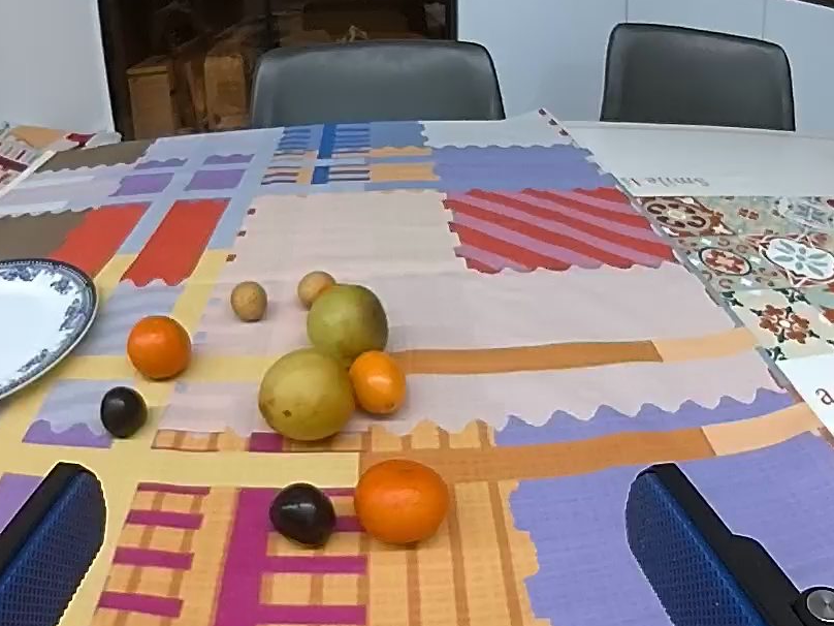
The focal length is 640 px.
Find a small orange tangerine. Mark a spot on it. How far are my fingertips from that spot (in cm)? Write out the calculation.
Where the fingertips would meet: at (371, 455), depth: about 12.9 cm
Small orange tangerine: at (376, 376), depth: about 33.9 cm
Ahead = object depth - fingertip depth = 33.9 - 12.9 = 21.0 cm
Right of the fingertips: about 0.4 cm
Down from the fingertips: about 1.5 cm
Distance = sqrt(ahead^2 + right^2 + down^2) = sqrt(21.0^2 + 0.4^2 + 1.5^2) = 21.1 cm
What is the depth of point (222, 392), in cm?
37.1
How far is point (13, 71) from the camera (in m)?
1.69
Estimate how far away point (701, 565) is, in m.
0.07
